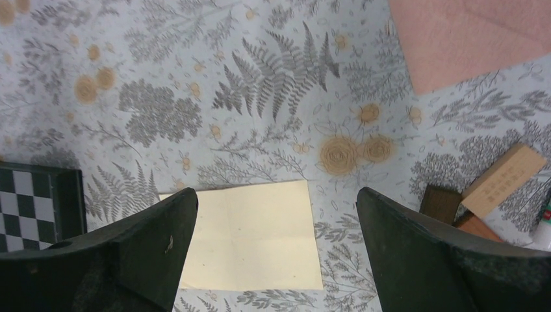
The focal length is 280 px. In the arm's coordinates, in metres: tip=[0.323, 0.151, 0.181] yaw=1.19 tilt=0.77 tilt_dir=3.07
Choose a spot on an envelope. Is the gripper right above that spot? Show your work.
Envelope: pixel (465, 37)
Spot straight below the gripper: (323, 152)
Error right in the picture ≈ 0.133 m
Error up in the picture ≈ 0.116 m
Picture right, in the arm's axes = (cos(yaw), sin(yaw)) = (cos(1.19), sin(1.19)) = (0.372, 0.928)
Picture up, in the arm's axes = (-sin(yaw), cos(yaw)) = (-0.928, 0.372)
Move = error right × picture right + error up × picture up = 0.133 × (0.372, 0.928) + 0.116 × (-0.928, 0.372) = (-0.058, 0.167) m
Target = tip + move = (0.323, 0.151) + (-0.058, 0.167) = (0.265, 0.318) m
Distance to move = √((-0.058)² + 0.167²) = 0.177 m
Lined up (within 0.02 m)? 0.177 ≥ 0.02, so no
